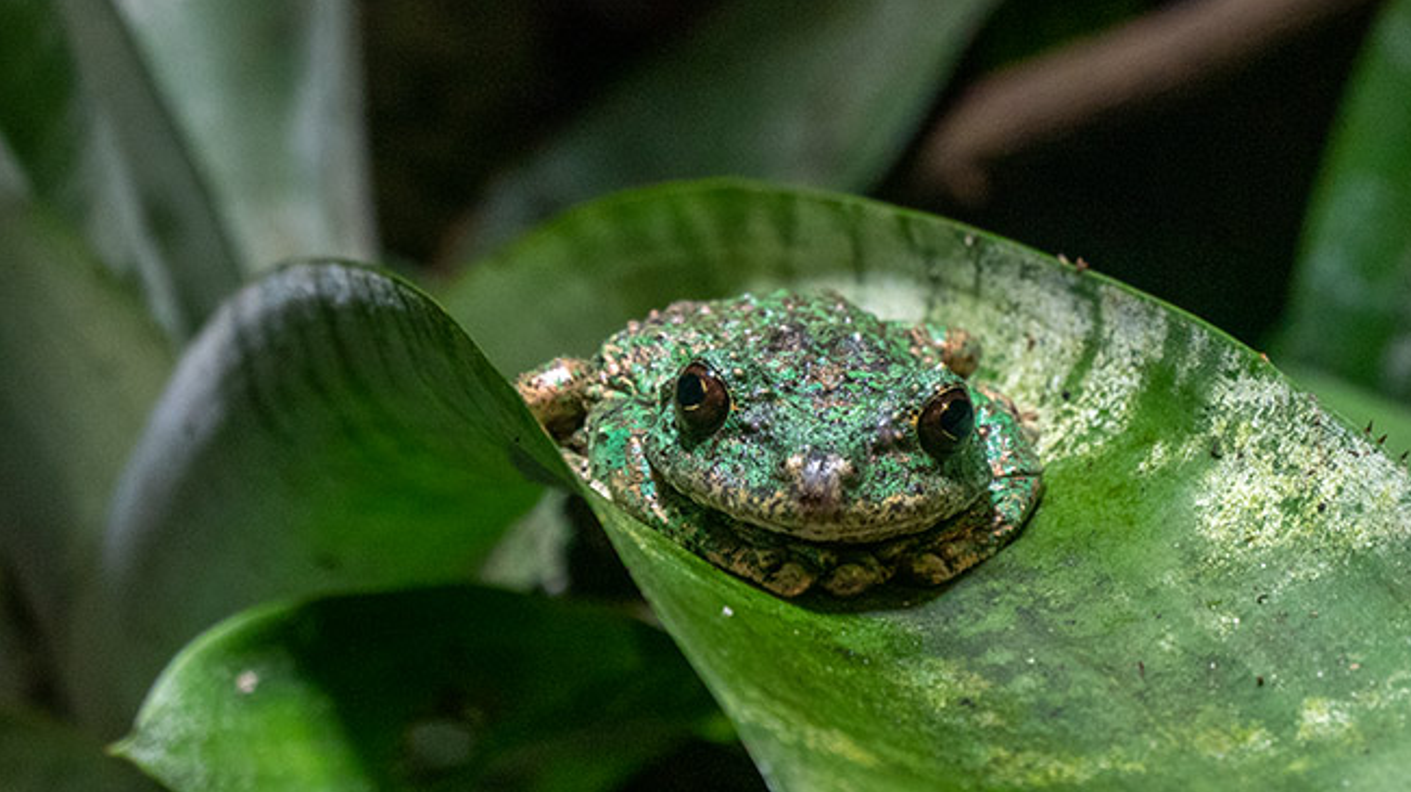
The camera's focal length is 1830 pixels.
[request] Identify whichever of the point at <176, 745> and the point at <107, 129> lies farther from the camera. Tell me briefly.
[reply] The point at <107, 129> is deeper.
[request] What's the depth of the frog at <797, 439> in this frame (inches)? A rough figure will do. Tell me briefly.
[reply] Maybe 8in.
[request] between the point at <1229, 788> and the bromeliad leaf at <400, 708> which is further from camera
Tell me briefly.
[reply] Probably the bromeliad leaf at <400, 708>.
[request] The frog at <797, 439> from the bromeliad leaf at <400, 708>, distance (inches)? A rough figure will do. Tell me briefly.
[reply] I'd say 2in.
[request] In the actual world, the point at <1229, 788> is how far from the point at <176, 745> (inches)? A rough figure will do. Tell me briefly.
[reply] approx 4in
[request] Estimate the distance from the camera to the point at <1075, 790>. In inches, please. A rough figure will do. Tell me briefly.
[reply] Somewhere near 6in.
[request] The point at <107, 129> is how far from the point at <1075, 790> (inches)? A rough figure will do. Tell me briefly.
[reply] approx 7in
